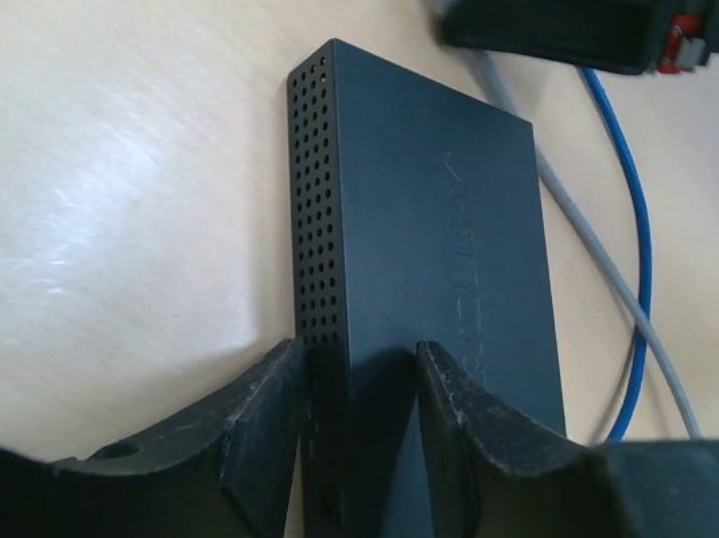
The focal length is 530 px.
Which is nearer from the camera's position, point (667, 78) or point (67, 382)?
point (67, 382)

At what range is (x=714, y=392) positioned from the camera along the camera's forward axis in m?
0.347

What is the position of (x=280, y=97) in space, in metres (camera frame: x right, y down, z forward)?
(-0.023, -0.050, 0.158)

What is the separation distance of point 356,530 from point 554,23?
0.183 m

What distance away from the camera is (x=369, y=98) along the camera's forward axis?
150 mm

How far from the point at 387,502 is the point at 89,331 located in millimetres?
81

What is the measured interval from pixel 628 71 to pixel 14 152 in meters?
0.190

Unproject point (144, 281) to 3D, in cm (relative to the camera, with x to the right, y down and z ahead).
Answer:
(-5.0, 0.3, 12.5)

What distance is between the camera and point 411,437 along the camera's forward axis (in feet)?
0.457

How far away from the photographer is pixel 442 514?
0.092 meters

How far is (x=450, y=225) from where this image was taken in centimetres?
16.3

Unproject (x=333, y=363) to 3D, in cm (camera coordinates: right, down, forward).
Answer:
(-0.7, 2.4, 13.5)

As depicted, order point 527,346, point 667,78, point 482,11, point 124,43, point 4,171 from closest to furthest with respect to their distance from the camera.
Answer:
point 4,171 → point 124,43 → point 527,346 → point 482,11 → point 667,78

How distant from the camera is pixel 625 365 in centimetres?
26.9

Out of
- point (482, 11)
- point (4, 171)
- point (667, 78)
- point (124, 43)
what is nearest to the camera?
point (4, 171)

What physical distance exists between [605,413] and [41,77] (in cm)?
25.6

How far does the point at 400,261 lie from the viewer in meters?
0.147

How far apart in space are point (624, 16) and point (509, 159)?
62 millimetres

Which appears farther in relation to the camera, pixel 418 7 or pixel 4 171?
pixel 418 7

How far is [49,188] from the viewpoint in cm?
11.6

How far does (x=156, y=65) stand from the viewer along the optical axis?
0.446 ft

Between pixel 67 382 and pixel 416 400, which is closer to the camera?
pixel 67 382
